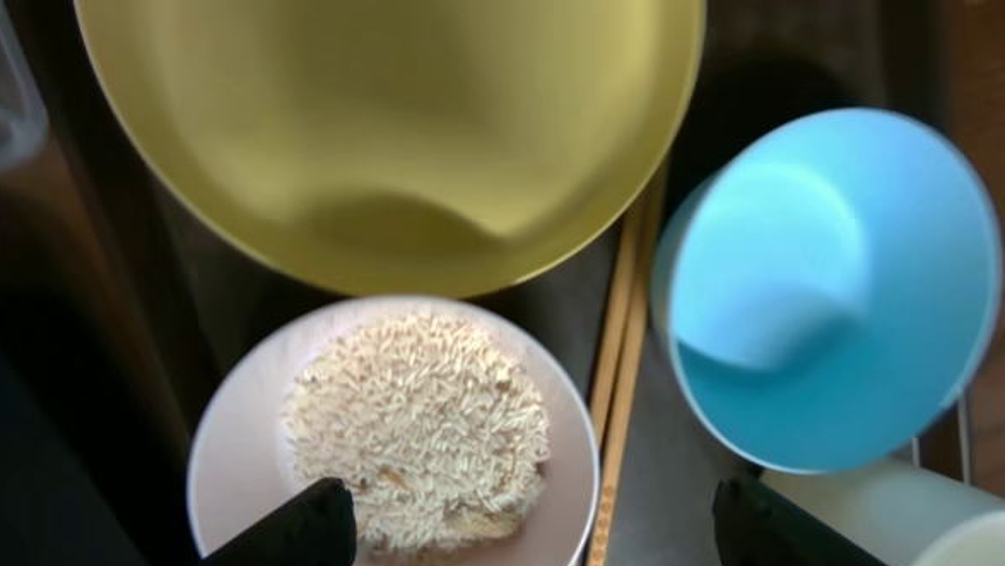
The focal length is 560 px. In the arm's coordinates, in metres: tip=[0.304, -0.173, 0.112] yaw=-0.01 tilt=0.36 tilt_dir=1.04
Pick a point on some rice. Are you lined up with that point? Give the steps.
Rice: at (414, 412)
Going straight down, the gripper lands at: (473, 363)
Error right in the picture ≈ -0.021 m
Error up in the picture ≈ -0.018 m
Picture right, in the arm's axes = (cos(yaw), sin(yaw)) = (cos(-0.01), sin(-0.01)) = (1.000, -0.010)
Picture up, in the arm's axes = (-sin(yaw), cos(yaw)) = (0.010, 1.000)
Move = error right · picture right + error up · picture up = -0.021 · (1.000, -0.010) + (-0.018) · (0.010, 1.000) = (-0.021, -0.018) m
New position = tip + move = (0.304, -0.173) + (-0.021, -0.018) = (0.283, -0.191) m
Length of the move = √((-0.021)² + (-0.018)²) = 0.028 m
Lined up (within 0.02 m)? 0.028 ≥ 0.02, so no
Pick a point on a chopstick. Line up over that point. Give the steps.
Chopstick: at (619, 300)
Going straight down, the gripper lands at: (473, 363)
Error right in the picture ≈ 0.057 m
Error up in the picture ≈ 0.021 m
Picture right, in the arm's axes = (cos(yaw), sin(yaw)) = (cos(-0.01), sin(-0.01)) = (1.000, -0.010)
Picture up, in the arm's axes = (-sin(yaw), cos(yaw)) = (0.010, 1.000)
Move = error right · picture right + error up · picture up = 0.057 · (1.000, -0.010) + 0.021 · (0.010, 1.000) = (0.057, 0.020) m
New position = tip + move = (0.304, -0.173) + (0.057, 0.020) = (0.361, -0.153) m
Length of the move = √(0.057² + 0.020²) = 0.060 m
Lined up before the move (within 0.02 m)? 0.060 ≥ 0.02, so no
